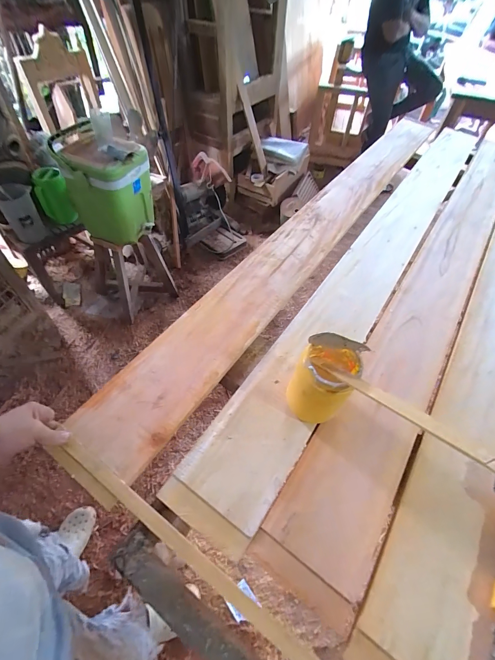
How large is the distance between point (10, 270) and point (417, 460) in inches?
62.76

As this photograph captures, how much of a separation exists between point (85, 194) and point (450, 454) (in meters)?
1.33

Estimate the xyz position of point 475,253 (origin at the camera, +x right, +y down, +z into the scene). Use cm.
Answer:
(63.6, -21.5, 85.8)

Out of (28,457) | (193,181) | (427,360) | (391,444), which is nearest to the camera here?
(391,444)

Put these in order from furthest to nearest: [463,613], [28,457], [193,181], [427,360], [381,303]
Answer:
[193,181] → [28,457] → [381,303] → [427,360] → [463,613]

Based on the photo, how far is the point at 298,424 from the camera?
542 mm

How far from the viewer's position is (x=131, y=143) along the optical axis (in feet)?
3.95

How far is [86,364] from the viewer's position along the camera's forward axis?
145.4 centimetres

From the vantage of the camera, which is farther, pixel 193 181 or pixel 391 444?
pixel 193 181

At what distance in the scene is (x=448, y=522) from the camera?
1.565 feet

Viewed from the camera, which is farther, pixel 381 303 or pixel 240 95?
pixel 240 95

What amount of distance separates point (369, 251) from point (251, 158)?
1735mm

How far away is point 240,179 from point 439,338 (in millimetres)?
1846

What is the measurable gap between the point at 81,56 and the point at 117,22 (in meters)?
0.26

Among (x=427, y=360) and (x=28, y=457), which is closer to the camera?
(x=427, y=360)

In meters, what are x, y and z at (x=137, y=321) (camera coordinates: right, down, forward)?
(-0.564, -0.045, 1.570)

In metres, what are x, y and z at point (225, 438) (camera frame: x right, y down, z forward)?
(-0.038, 0.184, 0.523)

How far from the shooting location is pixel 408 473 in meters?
0.52

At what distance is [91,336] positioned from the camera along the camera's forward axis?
154.5cm

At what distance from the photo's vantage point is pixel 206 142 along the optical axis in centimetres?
182.6

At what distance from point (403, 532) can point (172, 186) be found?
194.1 centimetres

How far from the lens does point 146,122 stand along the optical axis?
1.58m

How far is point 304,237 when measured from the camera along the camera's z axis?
83.9 cm
